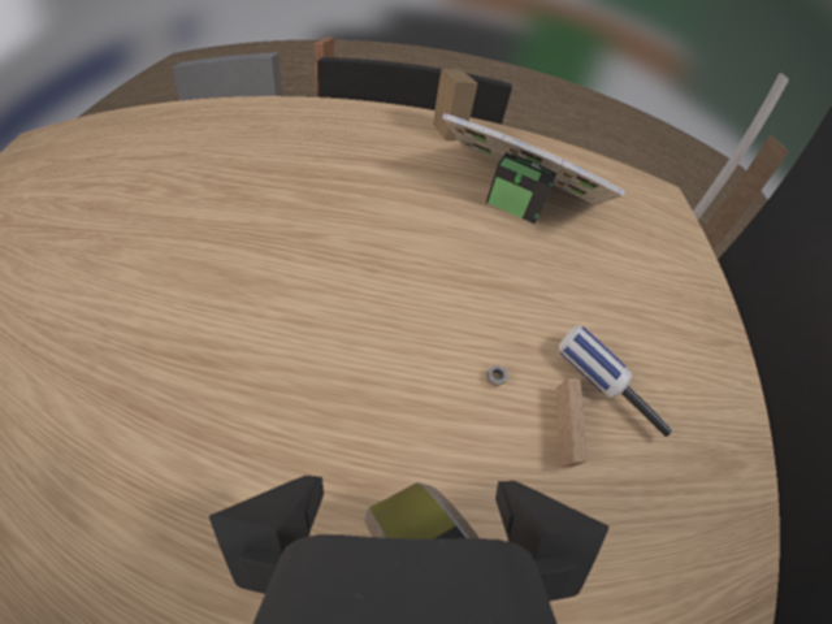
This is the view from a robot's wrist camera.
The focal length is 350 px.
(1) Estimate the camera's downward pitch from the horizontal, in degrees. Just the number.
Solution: 56
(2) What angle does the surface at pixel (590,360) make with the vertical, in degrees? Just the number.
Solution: 38
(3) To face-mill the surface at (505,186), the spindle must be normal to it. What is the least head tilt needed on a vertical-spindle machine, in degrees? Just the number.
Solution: 90
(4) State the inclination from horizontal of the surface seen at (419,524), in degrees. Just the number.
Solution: 38
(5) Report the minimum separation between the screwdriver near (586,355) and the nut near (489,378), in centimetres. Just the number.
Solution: 4.7
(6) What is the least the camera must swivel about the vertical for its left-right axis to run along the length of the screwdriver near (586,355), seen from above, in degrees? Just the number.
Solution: 47
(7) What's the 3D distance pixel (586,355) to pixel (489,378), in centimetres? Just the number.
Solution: 7.4
